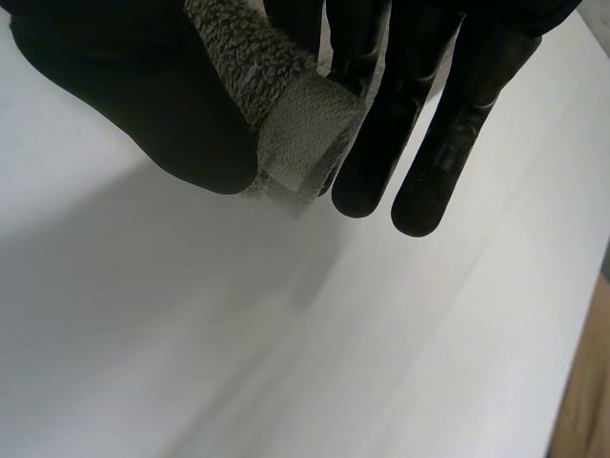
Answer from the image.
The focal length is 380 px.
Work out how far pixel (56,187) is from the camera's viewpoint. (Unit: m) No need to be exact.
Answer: It's roughly 0.19 metres from the lens.
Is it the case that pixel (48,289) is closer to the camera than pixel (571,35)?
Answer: yep
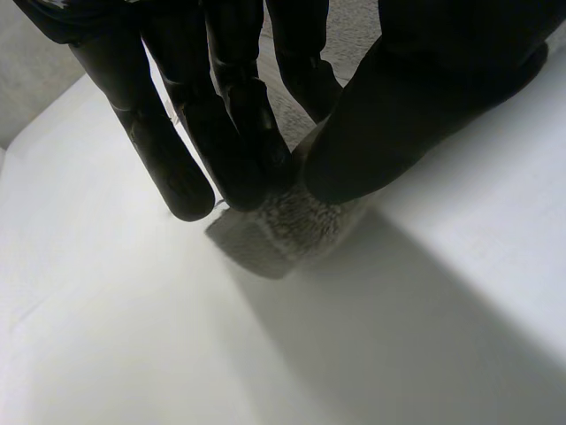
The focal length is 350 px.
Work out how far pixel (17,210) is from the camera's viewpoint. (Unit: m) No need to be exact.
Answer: It's roughly 0.48 metres from the lens.
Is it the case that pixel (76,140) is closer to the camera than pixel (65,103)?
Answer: yep
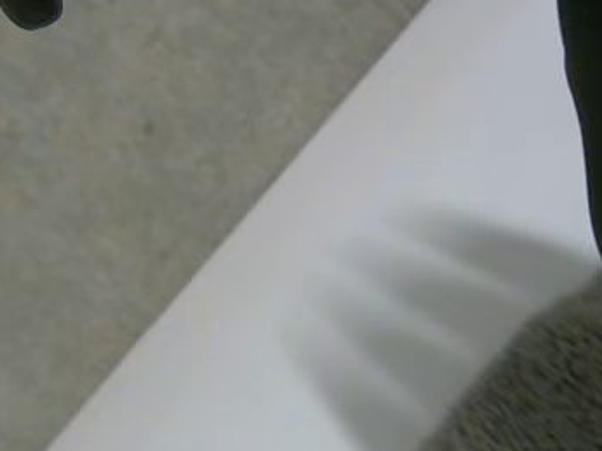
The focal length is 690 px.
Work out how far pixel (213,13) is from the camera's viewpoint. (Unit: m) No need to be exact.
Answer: It's roughly 0.51 metres from the lens.
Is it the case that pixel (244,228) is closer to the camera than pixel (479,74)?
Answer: nope
